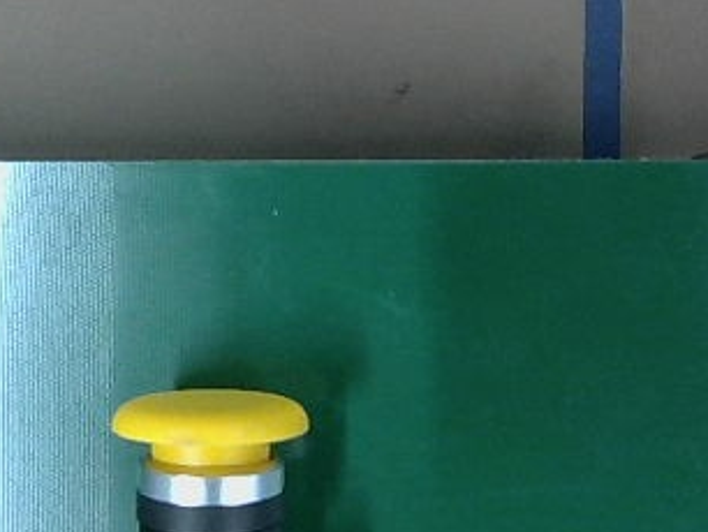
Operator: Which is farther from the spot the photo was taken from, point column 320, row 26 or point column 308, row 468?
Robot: Point column 320, row 26 is the farther one.
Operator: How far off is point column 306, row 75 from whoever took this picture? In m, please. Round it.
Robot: Its depth is about 0.30 m.
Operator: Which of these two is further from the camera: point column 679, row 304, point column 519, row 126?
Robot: Point column 519, row 126 is further away.
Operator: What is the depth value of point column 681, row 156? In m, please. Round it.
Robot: Roughly 0.30 m from the viewpoint.
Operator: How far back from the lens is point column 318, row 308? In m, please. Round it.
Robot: Somewhere near 0.23 m.
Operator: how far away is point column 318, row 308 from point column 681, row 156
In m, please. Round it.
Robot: Close to 0.12 m.
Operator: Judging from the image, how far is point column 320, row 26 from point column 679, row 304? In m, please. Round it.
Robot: About 0.13 m, straight-line.
